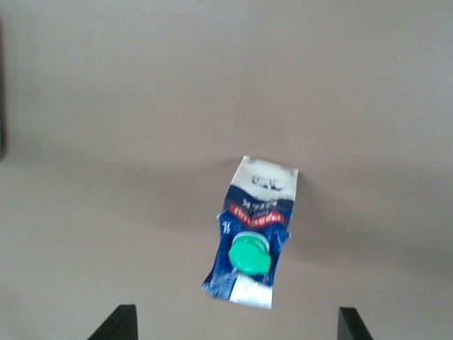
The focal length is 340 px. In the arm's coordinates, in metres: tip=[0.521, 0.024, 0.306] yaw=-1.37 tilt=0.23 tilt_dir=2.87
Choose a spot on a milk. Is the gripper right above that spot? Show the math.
Milk: pixel (253, 243)
Spot straight below the gripper: (275, 173)
Gap right in the picture ≈ -0.007 m
Gap up in the picture ≈ -0.014 m
Picture right, in the arm's axes = (cos(yaw), sin(yaw)) = (cos(-1.37), sin(-1.37)) = (0.199, -0.980)
Picture up, in the arm's axes = (-sin(yaw), cos(yaw)) = (0.980, 0.199)
Move = gap right · picture right + gap up · picture up = -0.007 · (0.199, -0.980) + (-0.014) · (0.980, 0.199) = (-0.015, 0.004) m
Goal = tip + move = (0.521, 0.024) + (-0.015, 0.004) = (0.506, 0.028) m
Length of the move = √((-0.015)² + 0.004²) = 0.016 m
Lined up (within 0.02 m)? 0.016 < 0.02, so yes
